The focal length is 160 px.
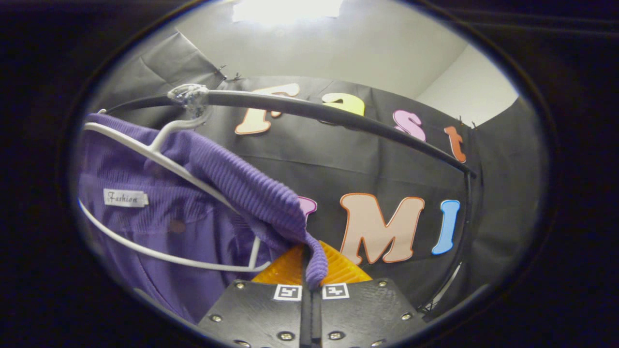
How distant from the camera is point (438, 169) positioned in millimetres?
518

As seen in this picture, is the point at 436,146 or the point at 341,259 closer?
the point at 341,259

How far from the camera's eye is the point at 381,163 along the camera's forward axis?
0.53 metres

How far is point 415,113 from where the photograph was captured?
0.63 meters

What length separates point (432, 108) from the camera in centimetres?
65.6

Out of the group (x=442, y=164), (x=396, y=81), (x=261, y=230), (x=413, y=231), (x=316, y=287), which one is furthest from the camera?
(x=396, y=81)

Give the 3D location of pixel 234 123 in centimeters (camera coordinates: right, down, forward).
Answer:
(-34.1, -27.5, 59.1)

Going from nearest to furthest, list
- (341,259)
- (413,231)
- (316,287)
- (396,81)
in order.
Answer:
1. (316,287)
2. (341,259)
3. (413,231)
4. (396,81)

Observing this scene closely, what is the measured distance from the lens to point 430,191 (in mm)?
486

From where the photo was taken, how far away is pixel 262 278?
0.07 meters

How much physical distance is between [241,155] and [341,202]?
0.41 metres

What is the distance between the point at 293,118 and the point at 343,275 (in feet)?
2.04

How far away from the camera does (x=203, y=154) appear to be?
0.334ft

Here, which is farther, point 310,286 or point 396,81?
point 396,81

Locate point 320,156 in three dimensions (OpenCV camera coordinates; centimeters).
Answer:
(3.2, -8.2, 53.0)

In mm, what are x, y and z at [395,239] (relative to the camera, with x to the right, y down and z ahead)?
(291, 246, 435)

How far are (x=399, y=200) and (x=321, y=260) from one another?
488 millimetres

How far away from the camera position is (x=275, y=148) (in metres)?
0.54

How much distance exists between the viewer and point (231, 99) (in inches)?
4.29

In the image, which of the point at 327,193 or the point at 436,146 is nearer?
the point at 327,193

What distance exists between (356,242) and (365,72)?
198.8cm

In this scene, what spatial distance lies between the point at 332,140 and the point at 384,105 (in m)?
0.40

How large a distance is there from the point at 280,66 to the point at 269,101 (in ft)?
6.10
